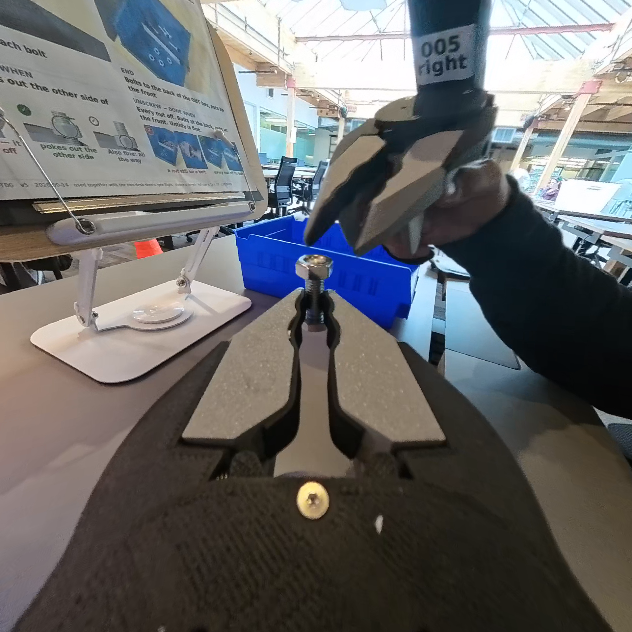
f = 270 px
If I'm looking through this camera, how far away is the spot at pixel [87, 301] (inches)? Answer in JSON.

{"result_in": 11.2}

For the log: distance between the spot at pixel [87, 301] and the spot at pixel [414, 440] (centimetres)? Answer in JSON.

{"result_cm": 35.1}

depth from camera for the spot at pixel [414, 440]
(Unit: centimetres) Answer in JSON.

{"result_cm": 6.4}

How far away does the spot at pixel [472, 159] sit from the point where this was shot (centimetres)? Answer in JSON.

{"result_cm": 15.0}

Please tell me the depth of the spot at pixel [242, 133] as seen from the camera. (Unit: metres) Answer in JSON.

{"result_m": 0.362}

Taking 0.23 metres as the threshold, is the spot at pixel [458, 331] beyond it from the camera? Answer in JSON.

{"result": true}

